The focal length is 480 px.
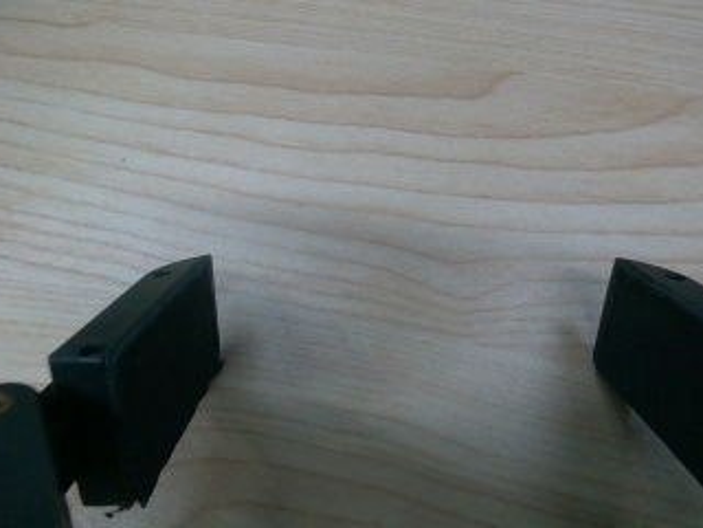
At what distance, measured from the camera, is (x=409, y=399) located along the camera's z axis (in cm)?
9.7

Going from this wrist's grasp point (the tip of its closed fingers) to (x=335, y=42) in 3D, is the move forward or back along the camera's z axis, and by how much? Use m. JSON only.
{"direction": "forward", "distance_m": 0.034}

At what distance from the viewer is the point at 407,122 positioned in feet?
0.429

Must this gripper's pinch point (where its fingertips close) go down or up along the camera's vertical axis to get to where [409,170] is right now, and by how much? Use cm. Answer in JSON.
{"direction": "up", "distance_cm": 3.3}

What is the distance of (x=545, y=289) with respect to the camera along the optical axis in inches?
4.22

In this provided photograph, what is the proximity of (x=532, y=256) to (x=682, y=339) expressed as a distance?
4.5 centimetres

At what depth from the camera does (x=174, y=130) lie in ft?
0.431

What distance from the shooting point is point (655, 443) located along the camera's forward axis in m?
0.091

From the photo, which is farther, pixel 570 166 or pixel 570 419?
pixel 570 166

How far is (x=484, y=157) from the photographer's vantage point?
0.125 m

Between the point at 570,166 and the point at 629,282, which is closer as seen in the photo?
the point at 629,282

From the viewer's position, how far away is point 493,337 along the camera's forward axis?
0.336ft

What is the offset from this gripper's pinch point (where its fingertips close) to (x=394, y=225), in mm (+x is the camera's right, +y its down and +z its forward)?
(0, -18, 4)

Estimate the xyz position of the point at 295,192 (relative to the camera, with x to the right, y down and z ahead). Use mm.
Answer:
(-14, -18, 121)

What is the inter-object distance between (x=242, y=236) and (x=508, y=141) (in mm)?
74

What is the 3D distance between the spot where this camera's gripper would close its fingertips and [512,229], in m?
0.033

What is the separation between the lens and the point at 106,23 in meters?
0.153

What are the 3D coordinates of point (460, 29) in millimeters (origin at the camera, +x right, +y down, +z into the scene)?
(34, -73, 148)

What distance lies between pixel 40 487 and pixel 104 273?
0.073 metres

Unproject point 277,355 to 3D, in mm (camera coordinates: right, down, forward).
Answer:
(-16, 19, 102)

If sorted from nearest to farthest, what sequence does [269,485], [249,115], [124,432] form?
1. [124,432]
2. [269,485]
3. [249,115]

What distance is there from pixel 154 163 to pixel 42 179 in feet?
0.095

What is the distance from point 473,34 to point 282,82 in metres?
0.061

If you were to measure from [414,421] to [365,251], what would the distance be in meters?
0.040

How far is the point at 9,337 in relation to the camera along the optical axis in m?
0.105

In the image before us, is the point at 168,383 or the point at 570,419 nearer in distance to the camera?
the point at 168,383

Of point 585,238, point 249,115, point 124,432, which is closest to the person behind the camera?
point 124,432
